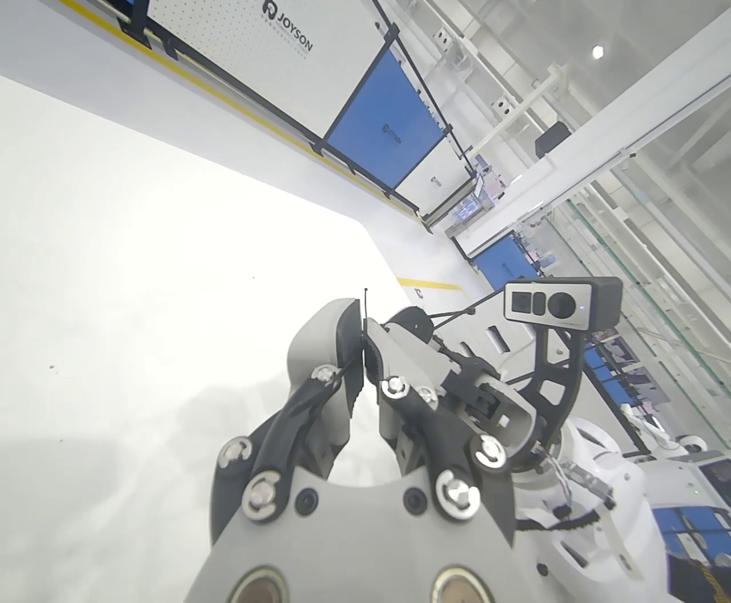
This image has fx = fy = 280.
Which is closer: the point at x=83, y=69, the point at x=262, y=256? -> The point at x=262, y=256
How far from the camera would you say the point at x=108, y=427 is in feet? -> 0.6 ft
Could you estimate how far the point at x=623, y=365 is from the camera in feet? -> 12.2 ft
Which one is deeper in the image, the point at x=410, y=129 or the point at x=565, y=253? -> The point at x=565, y=253
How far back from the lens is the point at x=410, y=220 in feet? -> 10.6 ft
